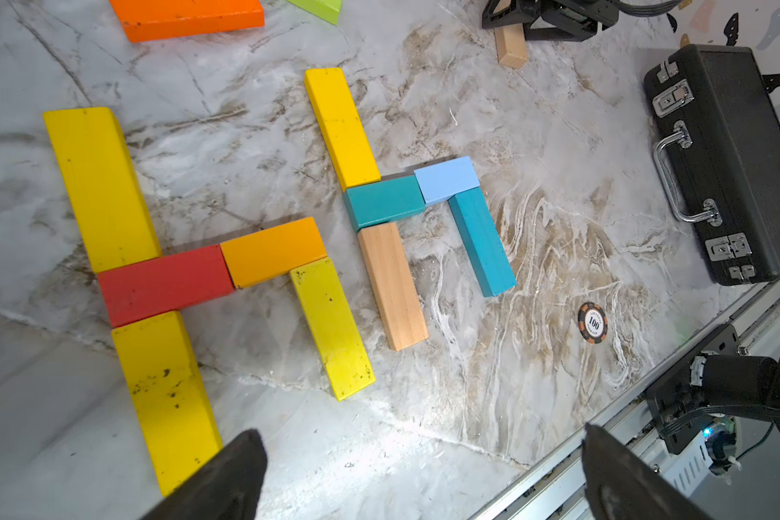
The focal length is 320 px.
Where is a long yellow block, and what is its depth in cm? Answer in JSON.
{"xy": [342, 128], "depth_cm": 24.8}
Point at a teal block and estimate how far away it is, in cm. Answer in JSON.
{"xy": [383, 201], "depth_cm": 25.0}
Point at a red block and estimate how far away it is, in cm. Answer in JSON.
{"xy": [164, 285], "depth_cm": 18.6}
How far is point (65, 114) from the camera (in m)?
0.182
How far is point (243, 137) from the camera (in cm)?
23.2
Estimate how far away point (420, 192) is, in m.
0.265
